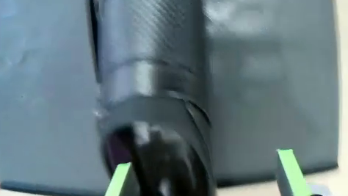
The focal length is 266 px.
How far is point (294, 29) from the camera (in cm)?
21.5
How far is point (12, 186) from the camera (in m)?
0.281
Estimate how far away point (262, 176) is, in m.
0.248
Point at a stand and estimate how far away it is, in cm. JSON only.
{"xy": [274, 48], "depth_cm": 22.0}
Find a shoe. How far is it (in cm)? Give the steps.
Position in the image: (152, 41)
Endpoints: (100, 86), (206, 79)
Size in pixels = √((206 − 100)² + (86 − 79)²) = 106 px
Real size ≈ 6.7 cm
Distance from the camera = focal length × real size ÷ size in pixels = 266 × 6.7 ÷ 106 = 16.8 cm
